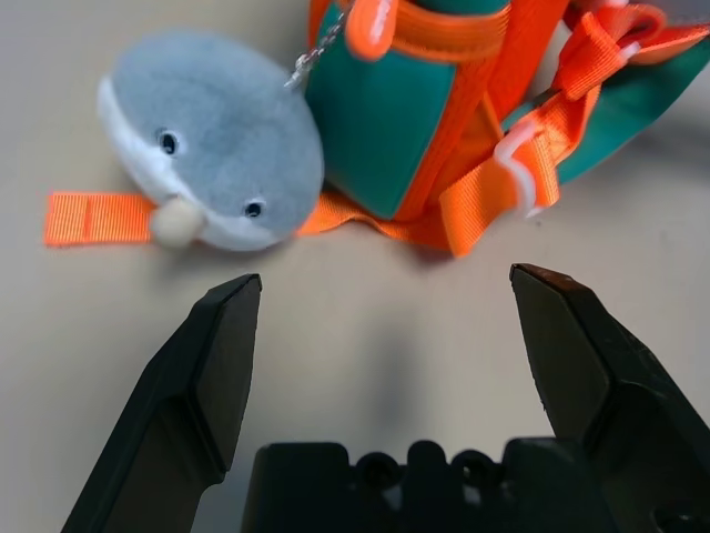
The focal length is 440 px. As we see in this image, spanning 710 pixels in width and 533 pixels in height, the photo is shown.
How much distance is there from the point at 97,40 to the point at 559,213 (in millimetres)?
265

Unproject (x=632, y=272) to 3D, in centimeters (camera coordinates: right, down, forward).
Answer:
(14.6, 0.3, 22.8)

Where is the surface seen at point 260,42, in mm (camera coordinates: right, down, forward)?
(-57, -134, 257)

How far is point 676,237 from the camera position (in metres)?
0.249

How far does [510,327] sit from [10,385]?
19.6 centimetres

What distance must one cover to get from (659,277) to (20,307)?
0.969 feet

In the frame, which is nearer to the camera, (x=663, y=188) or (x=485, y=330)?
(x=485, y=330)

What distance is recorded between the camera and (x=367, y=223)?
213 mm

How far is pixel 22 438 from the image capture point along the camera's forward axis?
0.459 ft

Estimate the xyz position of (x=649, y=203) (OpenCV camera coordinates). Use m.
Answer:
(0.175, -0.038, 0.258)

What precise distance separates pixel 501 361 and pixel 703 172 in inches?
8.61

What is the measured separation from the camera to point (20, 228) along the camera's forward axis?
0.558 ft

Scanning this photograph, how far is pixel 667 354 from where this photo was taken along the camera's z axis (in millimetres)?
207

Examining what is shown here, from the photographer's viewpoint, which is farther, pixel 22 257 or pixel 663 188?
pixel 663 188

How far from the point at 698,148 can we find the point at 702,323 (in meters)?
0.148

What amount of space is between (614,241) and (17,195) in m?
0.286

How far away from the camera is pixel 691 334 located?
216 mm

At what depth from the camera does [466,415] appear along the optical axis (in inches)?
6.86

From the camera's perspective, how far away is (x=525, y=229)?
0.745 ft

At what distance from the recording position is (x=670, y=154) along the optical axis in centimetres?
28.7
